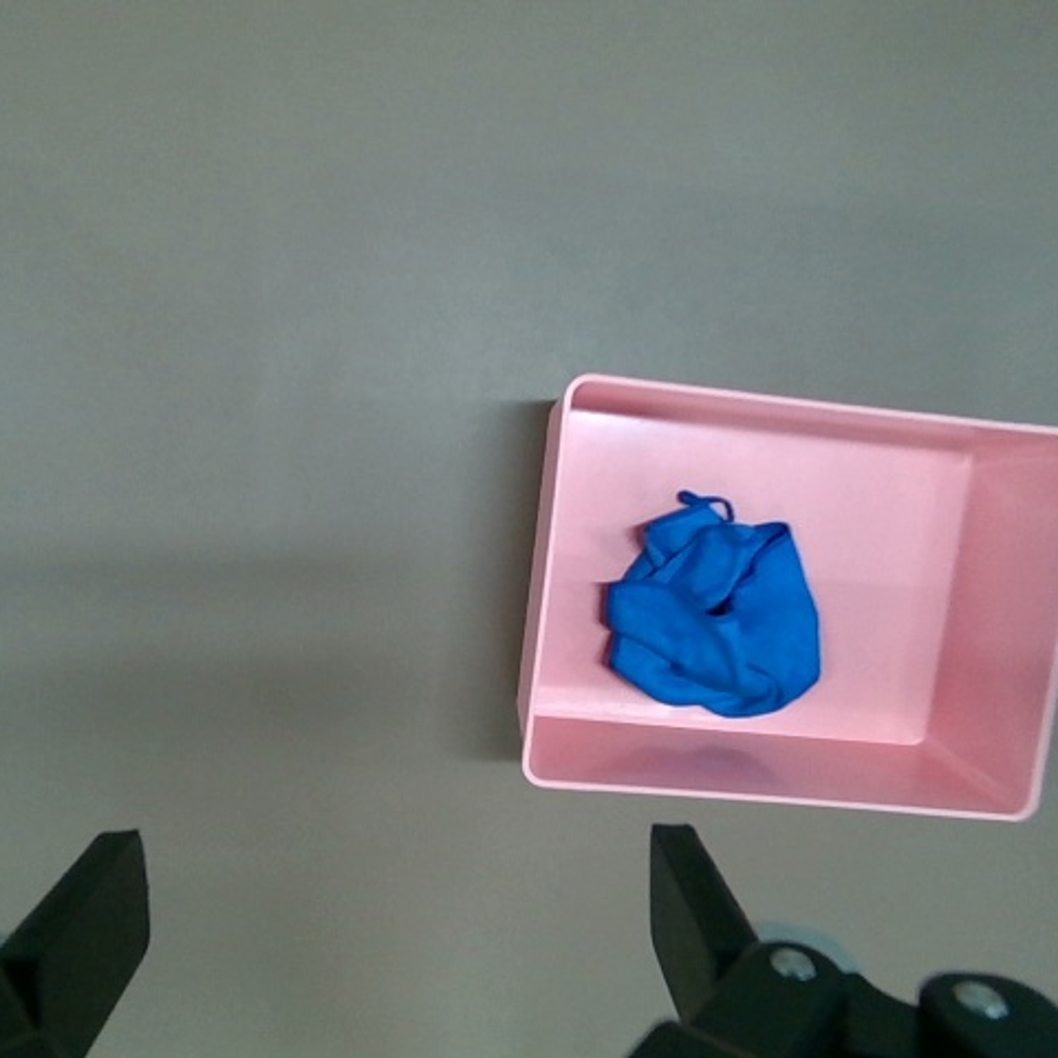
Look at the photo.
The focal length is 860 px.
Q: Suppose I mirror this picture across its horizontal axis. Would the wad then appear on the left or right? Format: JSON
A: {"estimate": "right"}
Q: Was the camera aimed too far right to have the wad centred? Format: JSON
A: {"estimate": "no"}
